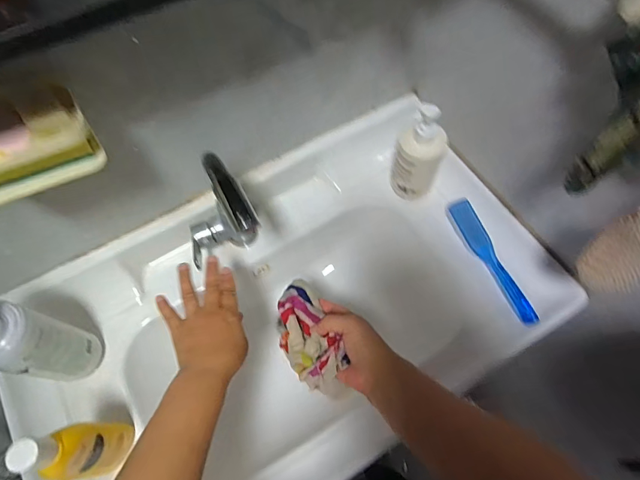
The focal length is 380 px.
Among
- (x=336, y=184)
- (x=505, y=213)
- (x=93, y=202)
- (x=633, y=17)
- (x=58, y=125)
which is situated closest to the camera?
(x=633, y=17)

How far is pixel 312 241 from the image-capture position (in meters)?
0.742

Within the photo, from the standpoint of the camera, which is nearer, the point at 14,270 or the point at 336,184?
the point at 14,270

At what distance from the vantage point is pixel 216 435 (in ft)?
1.952

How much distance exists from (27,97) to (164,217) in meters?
0.298

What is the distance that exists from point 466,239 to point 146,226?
0.539 m

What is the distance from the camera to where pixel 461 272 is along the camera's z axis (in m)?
0.655

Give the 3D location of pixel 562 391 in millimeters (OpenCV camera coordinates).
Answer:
(538, 336, 800)

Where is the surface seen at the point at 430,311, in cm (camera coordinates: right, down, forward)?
(20.2, 13.2, 68.1)

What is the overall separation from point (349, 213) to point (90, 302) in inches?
18.41

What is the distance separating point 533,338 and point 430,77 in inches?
18.03

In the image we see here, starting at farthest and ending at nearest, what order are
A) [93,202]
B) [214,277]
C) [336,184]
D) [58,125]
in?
[336,184] > [93,202] > [214,277] > [58,125]

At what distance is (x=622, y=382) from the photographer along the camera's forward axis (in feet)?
2.231

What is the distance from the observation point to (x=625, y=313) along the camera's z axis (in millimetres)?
531

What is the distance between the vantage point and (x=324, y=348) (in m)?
0.445

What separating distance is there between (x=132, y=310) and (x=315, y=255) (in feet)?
1.086

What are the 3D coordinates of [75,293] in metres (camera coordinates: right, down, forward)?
(-0.386, 0.087, 0.625)

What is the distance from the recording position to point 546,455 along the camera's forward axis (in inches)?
12.13

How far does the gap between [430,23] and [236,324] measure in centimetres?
53.3

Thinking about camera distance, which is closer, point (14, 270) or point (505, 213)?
point (14, 270)

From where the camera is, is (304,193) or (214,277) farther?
(304,193)

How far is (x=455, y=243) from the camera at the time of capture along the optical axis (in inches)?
26.20

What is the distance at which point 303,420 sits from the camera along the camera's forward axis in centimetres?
57.5
